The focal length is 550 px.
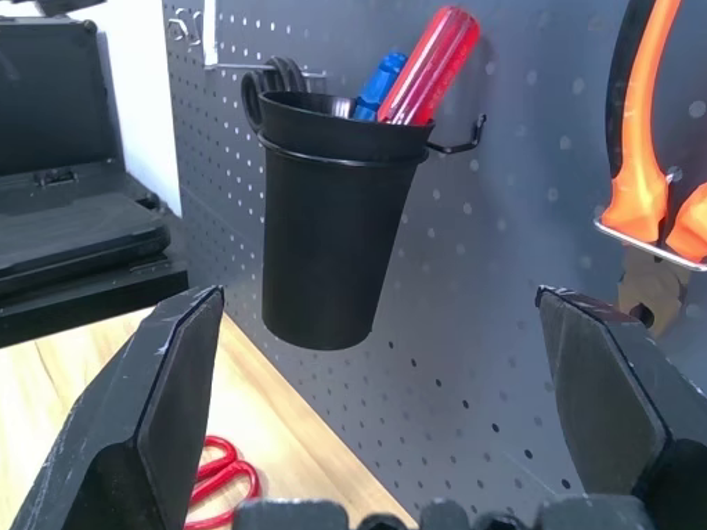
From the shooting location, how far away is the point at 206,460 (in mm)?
459

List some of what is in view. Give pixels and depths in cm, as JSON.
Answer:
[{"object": "dark cabinet", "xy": [26, 321], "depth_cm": 82.7}]

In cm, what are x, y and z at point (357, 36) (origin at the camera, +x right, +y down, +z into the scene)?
(0.3, -14.3, 34.0)

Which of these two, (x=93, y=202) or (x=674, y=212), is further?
(x=93, y=202)

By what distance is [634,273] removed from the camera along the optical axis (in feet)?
0.69

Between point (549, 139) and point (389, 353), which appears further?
point (389, 353)

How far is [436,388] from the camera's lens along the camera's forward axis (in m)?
0.35

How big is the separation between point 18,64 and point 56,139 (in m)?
0.18

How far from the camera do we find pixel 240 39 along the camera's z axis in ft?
1.53

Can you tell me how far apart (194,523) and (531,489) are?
245 millimetres

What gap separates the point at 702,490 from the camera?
73mm

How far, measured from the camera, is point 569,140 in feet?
0.79

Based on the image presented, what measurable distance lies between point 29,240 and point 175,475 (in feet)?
3.18

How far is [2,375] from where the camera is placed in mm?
530

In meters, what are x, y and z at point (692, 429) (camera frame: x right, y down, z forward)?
(0.047, 0.023, 0.076)

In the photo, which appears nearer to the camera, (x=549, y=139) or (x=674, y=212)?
(x=674, y=212)

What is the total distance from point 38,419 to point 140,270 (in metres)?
0.51

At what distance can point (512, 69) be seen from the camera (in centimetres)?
25.7
